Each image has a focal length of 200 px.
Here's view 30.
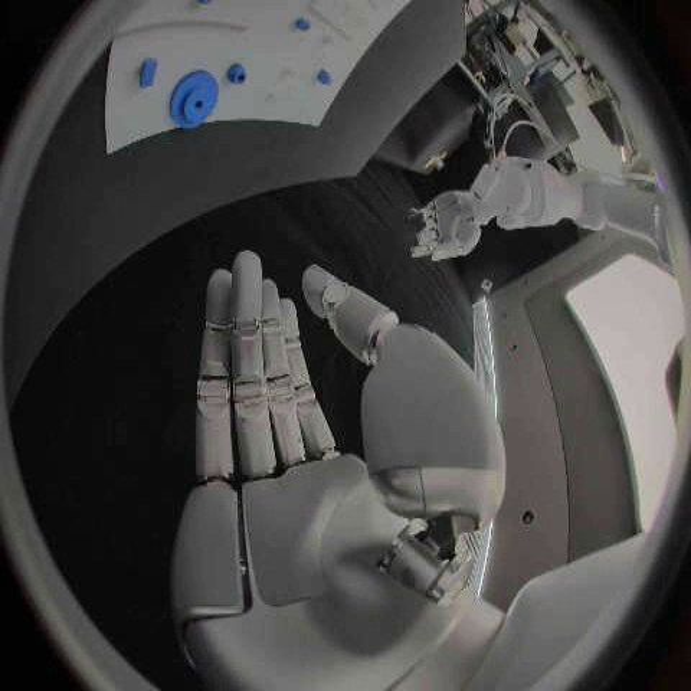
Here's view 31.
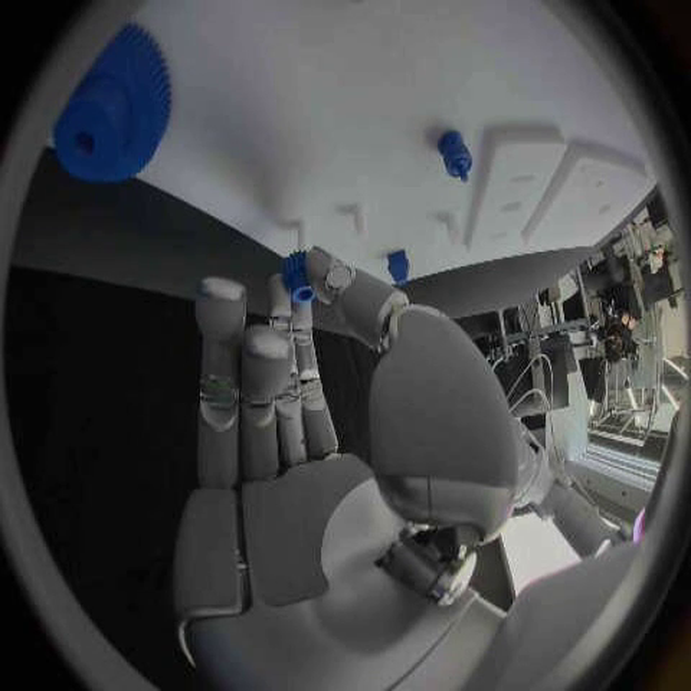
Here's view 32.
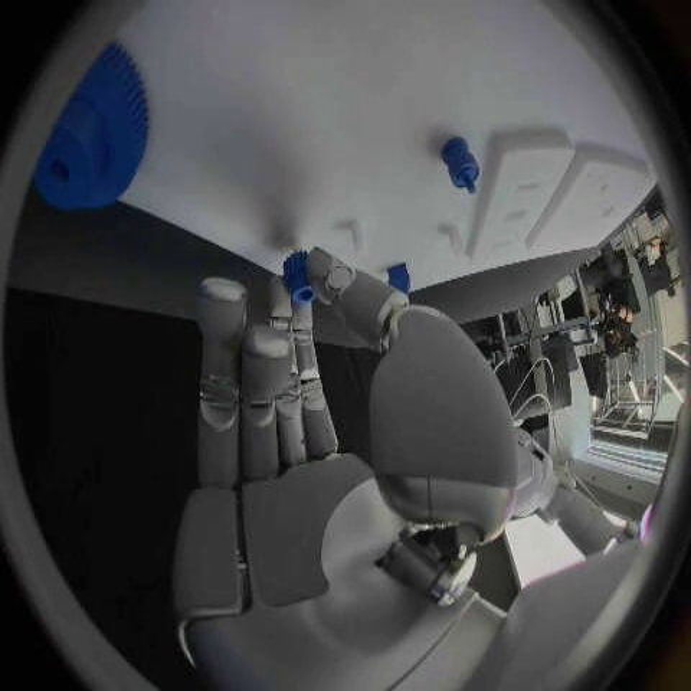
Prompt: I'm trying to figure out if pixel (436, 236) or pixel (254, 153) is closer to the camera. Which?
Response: Pixel (254, 153), it seems.

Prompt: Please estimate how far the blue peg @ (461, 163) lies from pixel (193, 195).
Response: roughly 0.121 m

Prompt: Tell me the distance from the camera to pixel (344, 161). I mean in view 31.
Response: It's roughly 0.083 m from the lens.

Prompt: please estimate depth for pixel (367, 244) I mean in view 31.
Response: The camera is 0.159 m from pixel (367, 244).

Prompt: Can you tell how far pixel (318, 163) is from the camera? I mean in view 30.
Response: Somewhere near 0.465 m.

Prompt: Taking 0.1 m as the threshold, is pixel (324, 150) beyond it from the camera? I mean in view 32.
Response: no

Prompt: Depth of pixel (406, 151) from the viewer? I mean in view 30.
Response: Roughly 1.157 m.

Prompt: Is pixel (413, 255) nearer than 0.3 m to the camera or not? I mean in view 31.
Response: yes

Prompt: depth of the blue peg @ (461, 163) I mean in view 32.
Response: Looks like 0.059 m.

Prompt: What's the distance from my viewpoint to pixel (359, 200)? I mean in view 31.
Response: About 0.111 m from the camera.

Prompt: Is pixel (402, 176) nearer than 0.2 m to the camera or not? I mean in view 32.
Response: yes

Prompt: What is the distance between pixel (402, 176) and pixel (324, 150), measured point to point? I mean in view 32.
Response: Best guess: 0.041 m.

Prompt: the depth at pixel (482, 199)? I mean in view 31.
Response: 0.093 m or so.

